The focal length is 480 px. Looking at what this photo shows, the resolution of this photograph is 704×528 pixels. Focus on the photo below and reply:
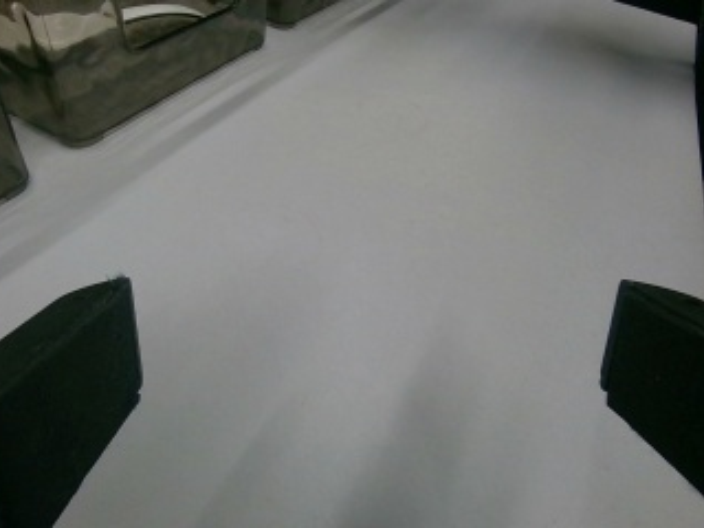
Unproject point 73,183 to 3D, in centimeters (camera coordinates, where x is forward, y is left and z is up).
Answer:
(19.1, 11.5, 3.3)

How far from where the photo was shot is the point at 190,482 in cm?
12.7

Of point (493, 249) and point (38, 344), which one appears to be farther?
point (493, 249)

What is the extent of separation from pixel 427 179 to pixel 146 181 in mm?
131

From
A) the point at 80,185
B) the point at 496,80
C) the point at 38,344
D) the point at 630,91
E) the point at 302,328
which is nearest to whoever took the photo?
the point at 38,344

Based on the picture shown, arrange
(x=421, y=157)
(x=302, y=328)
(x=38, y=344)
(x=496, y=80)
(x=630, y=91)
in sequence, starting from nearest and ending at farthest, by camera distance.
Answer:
1. (x=38, y=344)
2. (x=302, y=328)
3. (x=421, y=157)
4. (x=496, y=80)
5. (x=630, y=91)

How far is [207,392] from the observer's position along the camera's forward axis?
5.69 inches

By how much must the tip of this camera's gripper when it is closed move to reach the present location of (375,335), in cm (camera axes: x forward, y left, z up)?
(5.6, -0.4, -1.8)

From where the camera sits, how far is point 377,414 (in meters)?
0.151

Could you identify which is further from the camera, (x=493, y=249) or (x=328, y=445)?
(x=493, y=249)

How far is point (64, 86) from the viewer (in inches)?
7.25

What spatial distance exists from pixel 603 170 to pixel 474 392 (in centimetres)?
17.6

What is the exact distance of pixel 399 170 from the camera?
9.34 inches

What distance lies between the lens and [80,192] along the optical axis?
0.189m

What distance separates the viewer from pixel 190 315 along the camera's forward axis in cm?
16.1

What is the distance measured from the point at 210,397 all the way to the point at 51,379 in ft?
0.289

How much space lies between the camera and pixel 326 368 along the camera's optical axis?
15.8 cm

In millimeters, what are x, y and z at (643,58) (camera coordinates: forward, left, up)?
(395, -235, 166)

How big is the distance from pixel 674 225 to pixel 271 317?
0.695 ft

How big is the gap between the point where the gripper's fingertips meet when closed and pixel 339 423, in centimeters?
5.3

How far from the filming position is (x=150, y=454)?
129mm

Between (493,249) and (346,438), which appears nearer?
(346,438)

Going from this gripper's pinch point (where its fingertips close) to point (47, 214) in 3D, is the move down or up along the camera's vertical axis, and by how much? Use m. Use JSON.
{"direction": "up", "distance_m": 0.027}

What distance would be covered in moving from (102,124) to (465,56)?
0.247m

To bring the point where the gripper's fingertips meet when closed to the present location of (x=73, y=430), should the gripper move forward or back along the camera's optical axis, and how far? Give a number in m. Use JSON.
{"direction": "back", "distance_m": 0.049}

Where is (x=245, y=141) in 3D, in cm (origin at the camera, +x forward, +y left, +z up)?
(23.1, 5.2, 6.0)

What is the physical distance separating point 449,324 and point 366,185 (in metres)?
0.080
